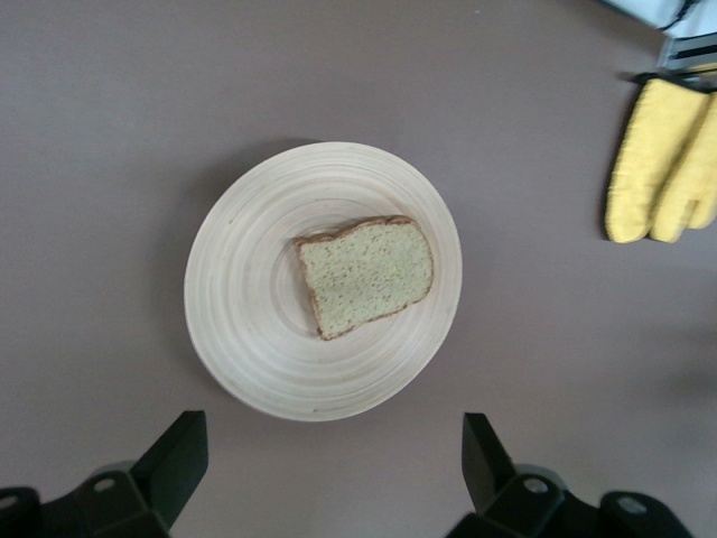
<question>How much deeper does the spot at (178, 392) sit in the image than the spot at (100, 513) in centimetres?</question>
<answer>Roughly 37.1 cm</answer>
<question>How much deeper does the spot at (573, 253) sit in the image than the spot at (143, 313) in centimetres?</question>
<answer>Roughly 20.5 cm</answer>
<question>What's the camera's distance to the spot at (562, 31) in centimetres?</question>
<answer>Roughly 52.9 cm</answer>
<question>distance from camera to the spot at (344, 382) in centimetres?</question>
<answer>Roughly 51.5 cm</answer>
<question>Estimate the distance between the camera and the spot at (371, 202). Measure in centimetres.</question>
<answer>Roughly 47.6 cm</answer>
